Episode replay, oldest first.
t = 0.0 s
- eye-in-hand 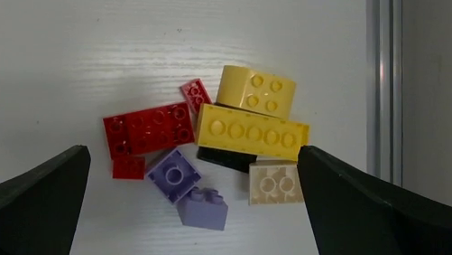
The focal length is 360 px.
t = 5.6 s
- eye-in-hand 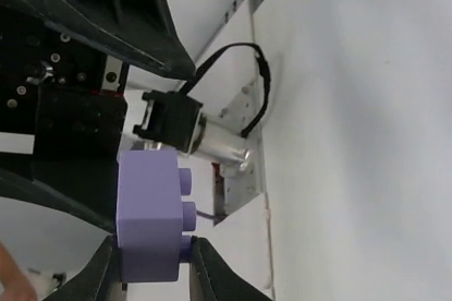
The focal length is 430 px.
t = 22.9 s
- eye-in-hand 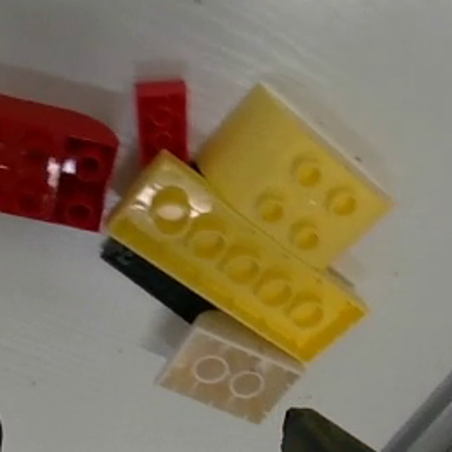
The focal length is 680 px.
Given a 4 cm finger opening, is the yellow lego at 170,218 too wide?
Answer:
no
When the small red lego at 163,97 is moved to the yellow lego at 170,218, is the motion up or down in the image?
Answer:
down
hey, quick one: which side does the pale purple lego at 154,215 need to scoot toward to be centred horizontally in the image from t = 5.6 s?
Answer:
right
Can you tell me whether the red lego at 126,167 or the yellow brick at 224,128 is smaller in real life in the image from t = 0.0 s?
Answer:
the red lego
